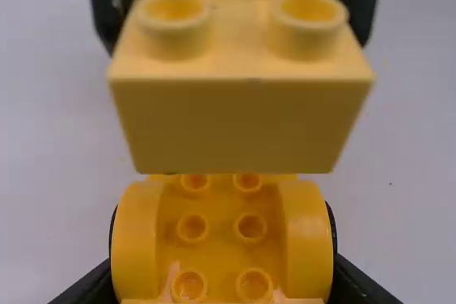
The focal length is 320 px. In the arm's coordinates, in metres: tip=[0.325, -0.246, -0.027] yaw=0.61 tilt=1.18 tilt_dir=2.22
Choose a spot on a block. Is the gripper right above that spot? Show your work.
Block: pixel (234, 80)
Where the gripper would land: (223, 272)
Offset right in the image ≈ 0.008 m
Offset up in the image ≈ 0.002 m
Image right, in the arm's axes = (cos(yaw), sin(yaw)) = (cos(0.61), sin(0.61)) = (0.820, 0.573)
Image up, in the arm's axes = (-sin(yaw), cos(yaw)) = (-0.573, 0.820)
Move = offset right × image right + offset up × image up = 0.008 × (0.820, 0.573) + 0.002 × (-0.573, 0.820) = (0.005, 0.006) m
New position = tip + move = (0.325, -0.246) + (0.005, 0.006) = (0.330, -0.240) m
Distance to move = √(0.005² + 0.006²) = 0.008 m
Lined up (within 0.02 m)? 0.008 < 0.02, so yes
